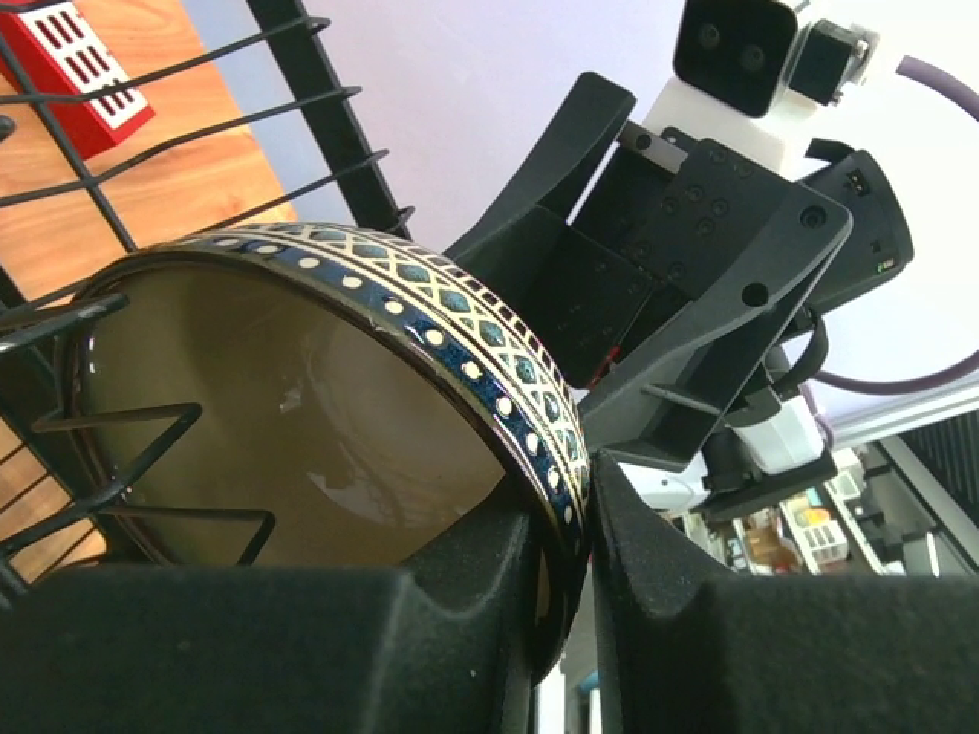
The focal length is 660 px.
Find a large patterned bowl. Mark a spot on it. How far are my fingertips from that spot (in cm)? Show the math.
Where the fingertips would meet: at (564, 456), depth ≈ 14.9 cm
Large patterned bowl: at (372, 381), depth ≈ 14.9 cm
Ahead = object depth - fingertip depth = 14.9 - 14.9 = 0.0 cm
Right of the fingertips ≈ -4.3 cm
Down from the fingertips ≈ -1.7 cm
Total distance = sqrt(ahead^2 + right^2 + down^2) = sqrt(0.0^2 + (-4.3)^2 + (-1.7)^2) = 4.6 cm
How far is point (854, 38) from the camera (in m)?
0.206
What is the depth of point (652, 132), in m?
0.239
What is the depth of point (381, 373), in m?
0.147
